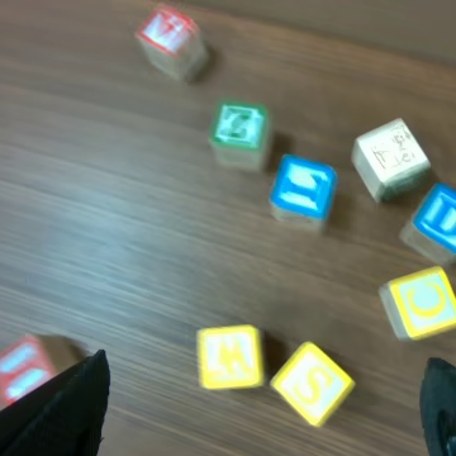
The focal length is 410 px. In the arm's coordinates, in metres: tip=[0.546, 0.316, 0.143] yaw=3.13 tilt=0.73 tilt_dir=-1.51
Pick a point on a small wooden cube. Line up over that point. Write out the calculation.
Small wooden cube: at (231, 354)
Spot straight below the gripper: (281, 364)
Offset right in the image ≈ -0.025 m
Offset up in the image ≈ 0.006 m
Image right, in the arm's axes = (cos(yaw), sin(yaw)) = (cos(3.13), sin(3.13)) = (-1.000, 0.012)
Image up, in the arm's axes = (-sin(yaw), cos(yaw)) = (-0.012, -1.000)
Move = offset right × image right + offset up × image up = -0.025 × (-1.000, 0.012) + 0.006 × (-0.012, -1.000) = (0.025, -0.006) m
New position = tip + move = (0.546, 0.316) + (0.025, -0.006) = (0.571, 0.310) m
Length of the move = √(0.025² + (-0.006)²) = 0.026 m
Already lined up (within 0.02 m)? 0.026 ≥ 0.02, so no
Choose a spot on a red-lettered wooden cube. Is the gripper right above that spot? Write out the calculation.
Red-lettered wooden cube: at (169, 36)
Spot straight below the gripper: (281, 364)
Offset right in the image ≈ -0.073 m
Offset up in the image ≈ 0.207 m
Image right, in the arm's axes = (cos(yaw), sin(yaw)) = (cos(3.13), sin(3.13)) = (-1.000, 0.012)
Image up, in the arm's axes = (-sin(yaw), cos(yaw)) = (-0.012, -1.000)
Move = offset right × image right + offset up × image up = -0.073 × (-1.000, 0.012) + 0.207 × (-0.012, -1.000) = (0.071, -0.208) m
New position = tip + move = (0.546, 0.316) + (0.071, -0.208) = (0.617, 0.108) m
Length of the move = √(0.071² + (-0.208)²) = 0.220 m
Lined up (within 0.02 m)? 0.220 ≥ 0.02, so no
